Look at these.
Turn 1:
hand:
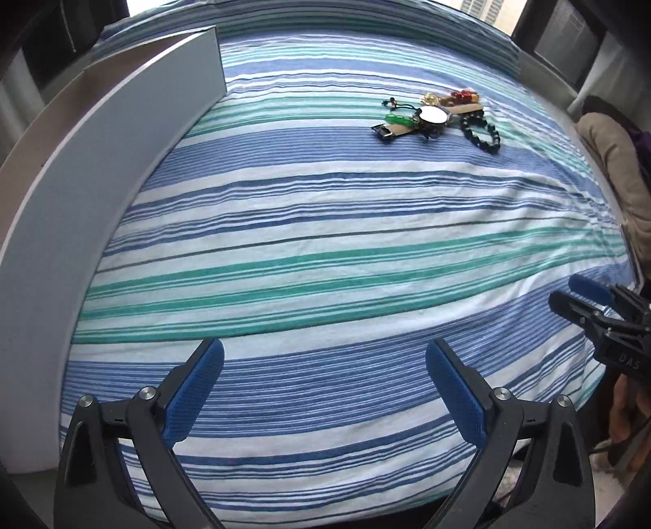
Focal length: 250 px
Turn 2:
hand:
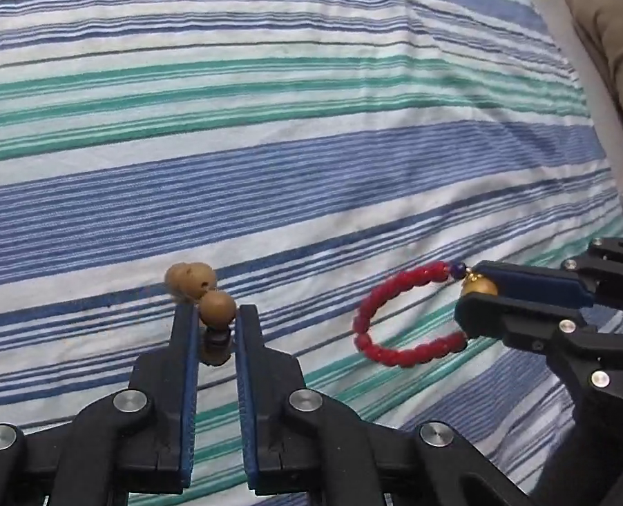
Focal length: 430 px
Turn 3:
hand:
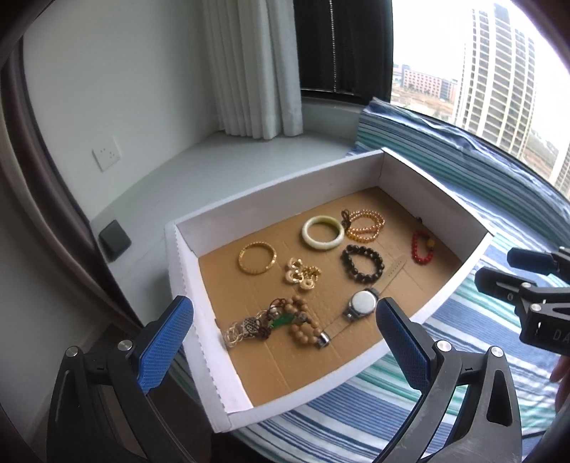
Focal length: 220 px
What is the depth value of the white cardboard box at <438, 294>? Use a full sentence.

Relative to the camera, the white cardboard box at <438, 294> sits at a depth of 200 millimetres.

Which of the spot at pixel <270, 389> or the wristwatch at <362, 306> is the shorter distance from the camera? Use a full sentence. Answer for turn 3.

Of the two, the spot at pixel <270, 389> and the wristwatch at <362, 306>, the one nearest the camera is the spot at pixel <270, 389>.

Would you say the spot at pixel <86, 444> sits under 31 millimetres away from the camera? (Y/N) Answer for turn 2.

N

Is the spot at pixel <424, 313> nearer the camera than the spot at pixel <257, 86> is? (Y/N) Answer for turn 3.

Y

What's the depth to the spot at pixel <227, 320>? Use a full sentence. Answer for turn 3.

Measured from the camera, the spot at pixel <227, 320> is 305 millimetres away.

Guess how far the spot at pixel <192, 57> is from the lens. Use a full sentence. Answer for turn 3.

Seen from the camera, the spot at pixel <192, 57> lies at a depth of 570 millimetres.

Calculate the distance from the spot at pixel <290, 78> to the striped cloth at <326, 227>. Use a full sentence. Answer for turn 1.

The spot at pixel <290, 78> and the striped cloth at <326, 227> are 234 millimetres apart.

